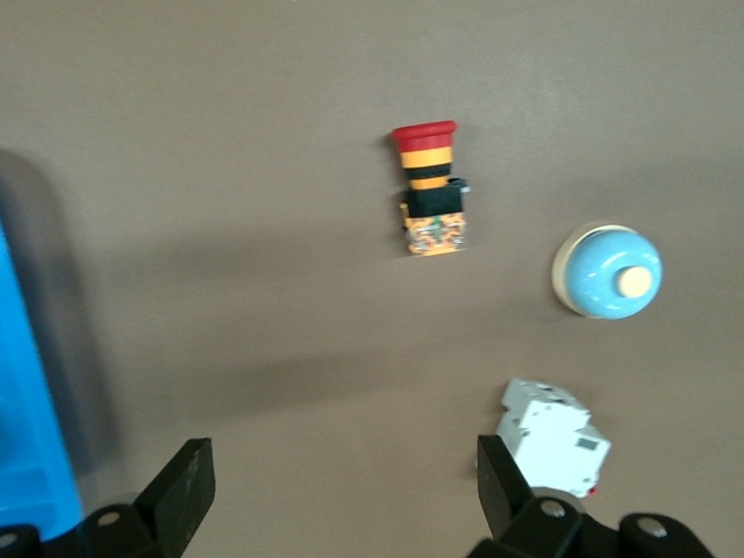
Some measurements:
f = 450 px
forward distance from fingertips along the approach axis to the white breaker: 128 millimeters
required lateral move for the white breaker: right
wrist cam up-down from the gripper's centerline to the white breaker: 71 millimeters down
